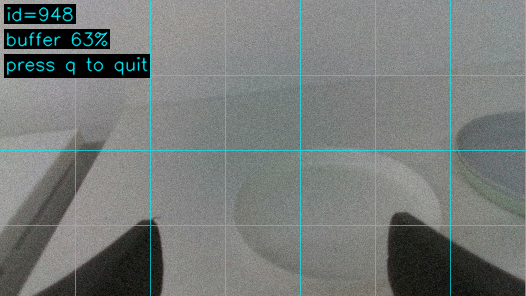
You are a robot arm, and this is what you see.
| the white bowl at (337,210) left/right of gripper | right |
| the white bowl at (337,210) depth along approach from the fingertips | 0.20m |
